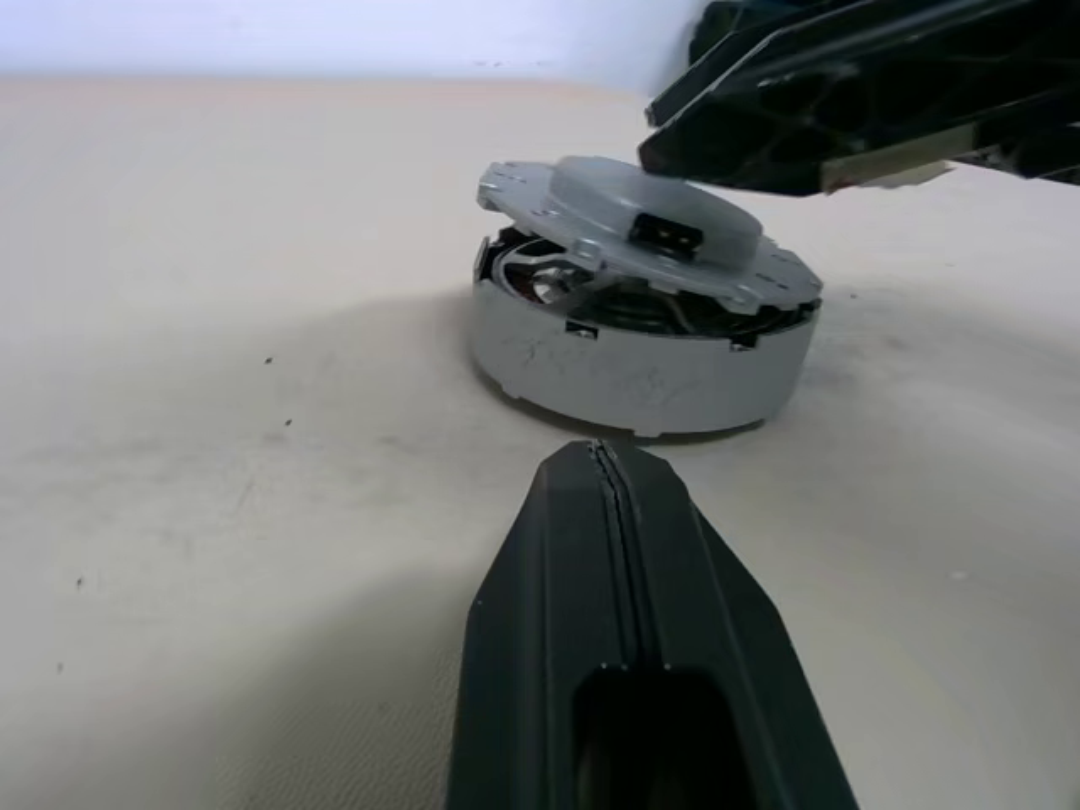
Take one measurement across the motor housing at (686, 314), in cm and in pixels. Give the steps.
True span ≈ 7.4 cm
Edges: (478, 258), (809, 347)
Span in pixels = √((809 − 478)² + (347 − 258)²) = 343 px
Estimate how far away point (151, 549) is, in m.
0.103
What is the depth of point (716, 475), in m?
0.133
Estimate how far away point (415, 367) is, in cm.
15.9
